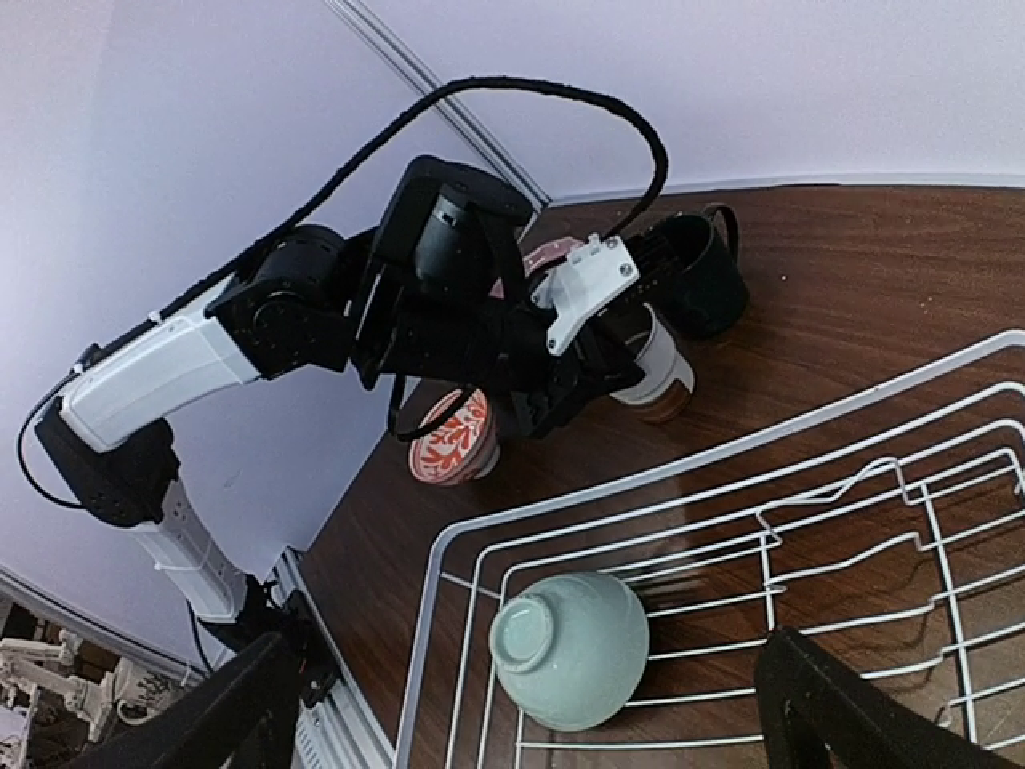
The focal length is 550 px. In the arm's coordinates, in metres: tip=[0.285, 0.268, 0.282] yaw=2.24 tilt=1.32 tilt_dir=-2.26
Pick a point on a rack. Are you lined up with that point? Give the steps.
Rack: pixel (916, 495)
Where the gripper would land if it went straight down: (821, 740)
Gap right in the image ≈ 0.104 m
Gap up in the image ≈ 0.124 m
Image right, in the arm's axes = (cos(yaw), sin(yaw)) = (cos(2.24), sin(2.24)) = (-0.620, 0.784)
Image up, in the arm's axes = (-sin(yaw), cos(yaw)) = (-0.784, -0.620)
Move = gap right × image right + gap up × image up = 0.104 × (-0.620, 0.784) + 0.124 × (-0.784, -0.620) = (-0.162, 0.005) m
Goal = tip + move = (0.285, 0.268) + (-0.162, 0.005) = (0.123, 0.273) m
Length of the move = √((-0.162)² + 0.005²) = 0.162 m
Lined up (within 0.02 m)? 0.162 ≥ 0.02, so no
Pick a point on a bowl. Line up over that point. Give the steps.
Bowl: pixel (567, 641)
Where the gripper would land if it went straight down: (821, 740)
Gap right in the image ≈ -0.120 m
Gap up in the image ≈ 0.087 m
Image right, in the arm's axes = (cos(yaw), sin(yaw)) = (cos(2.24), sin(2.24)) = (-0.620, 0.784)
Image up, in the arm's axes = (-sin(yaw), cos(yaw)) = (-0.784, -0.620)
Move = gap right × image right + gap up × image up = -0.120 × (-0.620, 0.784) + 0.087 × (-0.784, -0.620) = (0.006, -0.148) m
Goal = tip + move = (0.285, 0.268) + (0.006, -0.148) = (0.291, 0.120) m
Length of the move = √(0.006² + (-0.148)²) = 0.148 m
Lined up before the move (within 0.02 m)? 0.148 ≥ 0.02, so no
